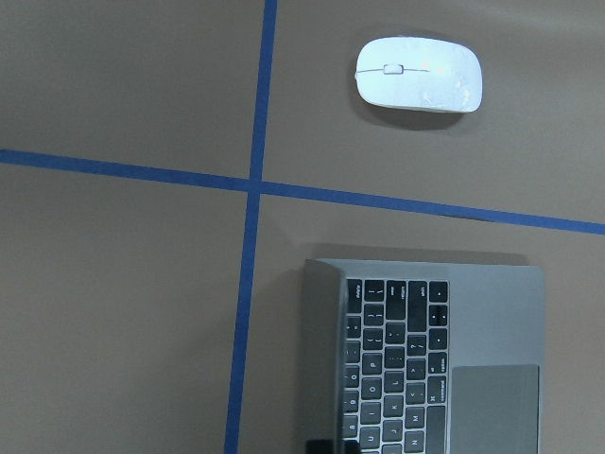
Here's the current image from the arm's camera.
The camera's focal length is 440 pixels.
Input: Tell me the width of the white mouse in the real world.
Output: About 5.9 cm
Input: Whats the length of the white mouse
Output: About 10.6 cm
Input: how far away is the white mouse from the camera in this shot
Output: About 34.9 cm
